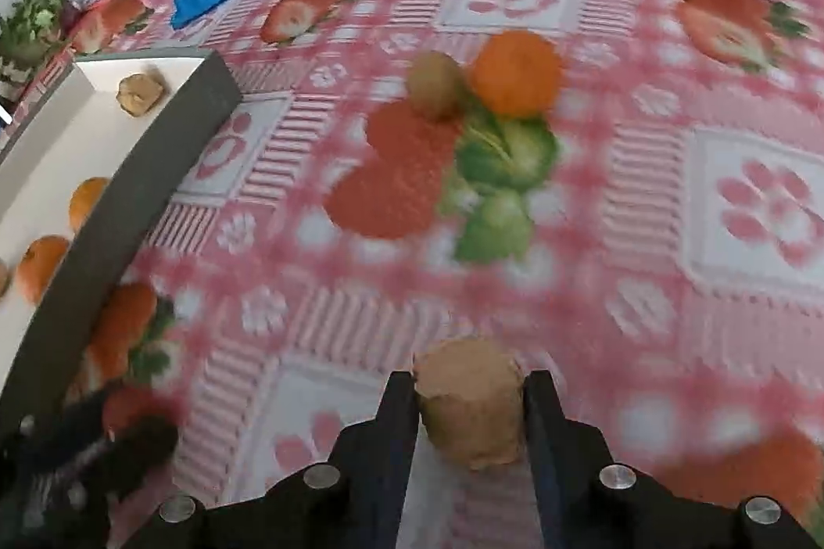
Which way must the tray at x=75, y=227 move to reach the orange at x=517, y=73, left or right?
right

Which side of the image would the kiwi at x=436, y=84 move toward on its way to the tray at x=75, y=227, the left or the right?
left

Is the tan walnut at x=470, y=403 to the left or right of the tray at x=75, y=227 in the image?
right

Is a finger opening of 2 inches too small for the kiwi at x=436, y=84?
nope

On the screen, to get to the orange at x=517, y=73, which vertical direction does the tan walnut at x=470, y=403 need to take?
up

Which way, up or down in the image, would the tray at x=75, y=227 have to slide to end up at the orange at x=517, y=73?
up

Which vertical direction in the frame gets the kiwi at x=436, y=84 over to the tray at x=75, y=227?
down

